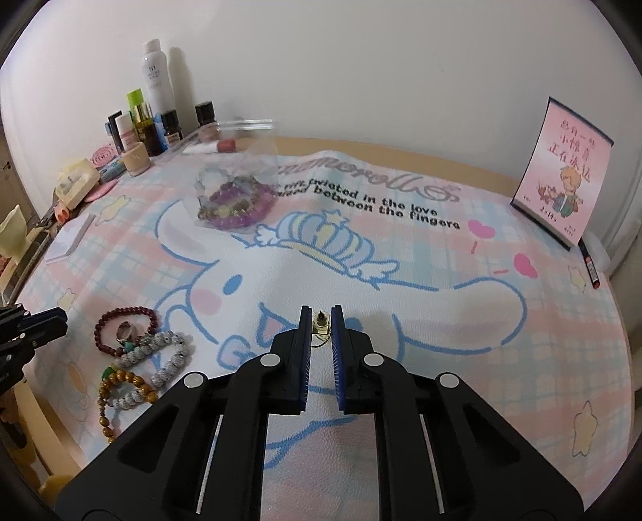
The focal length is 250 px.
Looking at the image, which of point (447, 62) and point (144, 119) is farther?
point (144, 119)

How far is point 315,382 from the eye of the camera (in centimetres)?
12.5

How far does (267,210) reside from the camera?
0.752 feet

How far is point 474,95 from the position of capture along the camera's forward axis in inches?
9.88

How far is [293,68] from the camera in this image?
0.985 feet

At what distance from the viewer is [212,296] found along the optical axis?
0.541 ft

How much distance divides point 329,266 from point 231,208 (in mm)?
99

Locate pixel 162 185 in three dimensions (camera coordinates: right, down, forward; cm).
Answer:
(-21.9, -9.6, 28.4)

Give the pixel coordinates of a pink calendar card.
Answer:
(562, 172)

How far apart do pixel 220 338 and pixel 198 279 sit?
0.192ft

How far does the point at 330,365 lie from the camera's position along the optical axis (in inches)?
5.19

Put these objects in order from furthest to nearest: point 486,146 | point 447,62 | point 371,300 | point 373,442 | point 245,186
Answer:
point 486,146
point 447,62
point 245,186
point 371,300
point 373,442

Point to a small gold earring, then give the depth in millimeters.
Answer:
(320, 325), 146 millimeters

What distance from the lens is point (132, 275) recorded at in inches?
6.97

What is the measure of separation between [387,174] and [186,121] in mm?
415

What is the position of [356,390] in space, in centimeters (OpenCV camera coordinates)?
(1.2, 4.3, 6.8)

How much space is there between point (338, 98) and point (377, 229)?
0.24 m

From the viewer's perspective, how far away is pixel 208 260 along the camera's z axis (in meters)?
0.19

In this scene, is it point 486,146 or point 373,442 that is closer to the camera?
point 373,442
